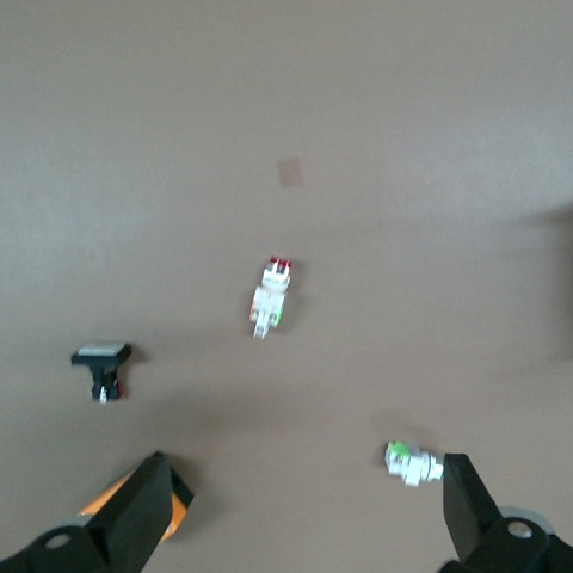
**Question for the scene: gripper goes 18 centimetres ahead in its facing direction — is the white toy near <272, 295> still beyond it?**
Yes

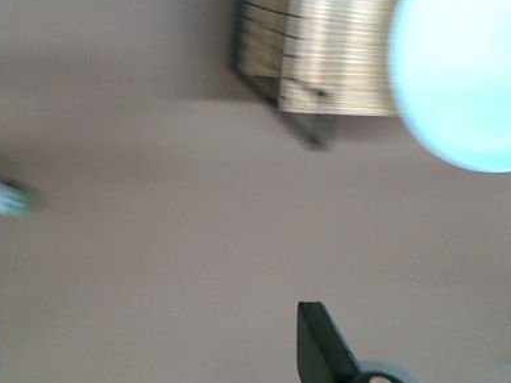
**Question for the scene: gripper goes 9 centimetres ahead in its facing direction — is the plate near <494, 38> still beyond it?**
Yes

